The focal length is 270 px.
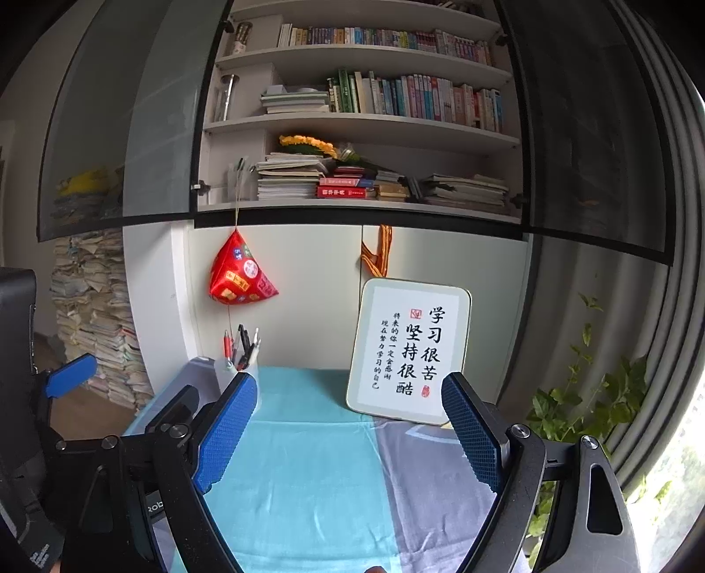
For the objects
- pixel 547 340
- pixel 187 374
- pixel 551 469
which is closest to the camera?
pixel 551 469

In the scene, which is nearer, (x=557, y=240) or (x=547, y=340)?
(x=557, y=240)

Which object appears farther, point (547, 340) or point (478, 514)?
point (547, 340)

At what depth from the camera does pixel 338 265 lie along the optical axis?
0.729 meters

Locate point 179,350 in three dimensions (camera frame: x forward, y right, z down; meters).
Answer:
(0.744, -0.550, 0.160)

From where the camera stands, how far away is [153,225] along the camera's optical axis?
0.624 metres

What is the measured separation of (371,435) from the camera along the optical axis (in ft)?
1.305

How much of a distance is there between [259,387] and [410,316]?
0.324 metres

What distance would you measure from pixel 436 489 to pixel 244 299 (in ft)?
1.975

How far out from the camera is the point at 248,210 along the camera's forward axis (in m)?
0.703

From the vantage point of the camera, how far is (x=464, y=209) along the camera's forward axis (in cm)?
70.0

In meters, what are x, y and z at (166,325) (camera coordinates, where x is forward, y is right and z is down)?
(0.718, -0.582, 0.076)

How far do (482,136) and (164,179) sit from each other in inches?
36.34

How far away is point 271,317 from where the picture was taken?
772 mm

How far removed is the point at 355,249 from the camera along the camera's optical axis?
0.716 meters

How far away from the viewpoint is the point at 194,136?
0.615 meters

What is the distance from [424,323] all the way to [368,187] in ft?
1.401

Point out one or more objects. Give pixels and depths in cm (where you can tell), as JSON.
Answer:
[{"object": "sign", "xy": [408, 351], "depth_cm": 44.7}, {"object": "cup", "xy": [227, 373]}, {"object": "plant", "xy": [621, 392]}, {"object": "cloth", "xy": [309, 463], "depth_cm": 33.5}]
